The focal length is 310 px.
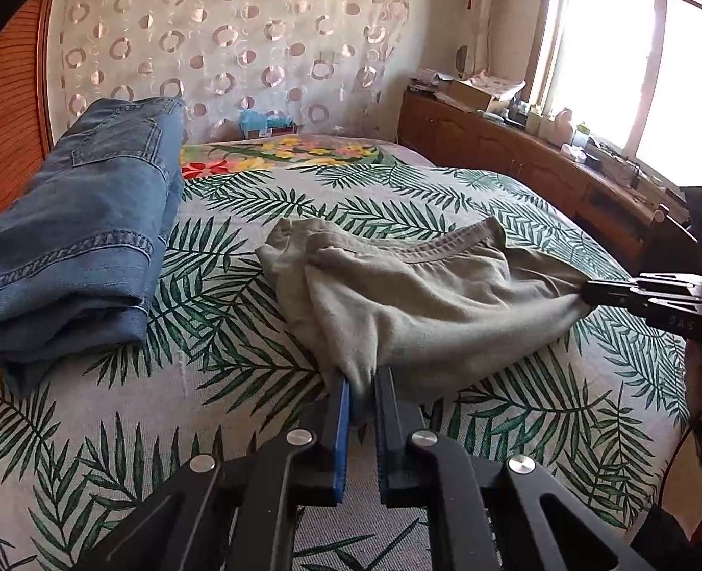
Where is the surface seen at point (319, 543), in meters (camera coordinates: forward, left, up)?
(0.094, 0.014, -0.102)

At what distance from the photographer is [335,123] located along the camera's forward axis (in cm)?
190.3

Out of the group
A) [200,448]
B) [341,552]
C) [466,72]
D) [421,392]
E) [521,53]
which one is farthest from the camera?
[466,72]

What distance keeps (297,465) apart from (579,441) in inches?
6.73

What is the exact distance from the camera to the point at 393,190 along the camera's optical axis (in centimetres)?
34.2

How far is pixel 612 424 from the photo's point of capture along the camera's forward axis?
0.142 m

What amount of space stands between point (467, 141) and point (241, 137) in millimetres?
1340

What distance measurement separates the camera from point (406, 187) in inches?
13.94

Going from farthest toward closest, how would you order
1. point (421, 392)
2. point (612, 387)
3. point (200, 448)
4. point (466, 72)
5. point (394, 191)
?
point (466, 72)
point (394, 191)
point (612, 387)
point (421, 392)
point (200, 448)

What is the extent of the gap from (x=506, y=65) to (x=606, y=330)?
207.9 centimetres

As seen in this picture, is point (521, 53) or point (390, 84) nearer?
point (521, 53)

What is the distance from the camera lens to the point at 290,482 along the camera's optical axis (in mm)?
61

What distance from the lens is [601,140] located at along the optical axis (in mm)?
1165

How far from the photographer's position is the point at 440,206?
0.328m

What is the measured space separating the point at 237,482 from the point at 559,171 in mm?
1504

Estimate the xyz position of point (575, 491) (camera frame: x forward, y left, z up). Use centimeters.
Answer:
(11.1, -12.2, -11.1)

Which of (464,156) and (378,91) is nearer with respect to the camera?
(464,156)

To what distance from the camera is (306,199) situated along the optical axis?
0.300 metres

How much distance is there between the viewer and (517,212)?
359mm

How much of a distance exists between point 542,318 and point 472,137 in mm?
1687

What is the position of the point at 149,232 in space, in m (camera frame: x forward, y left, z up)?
(0.152, 0.115, 0.032)

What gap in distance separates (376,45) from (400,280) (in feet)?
7.007

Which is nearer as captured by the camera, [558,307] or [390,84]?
[558,307]
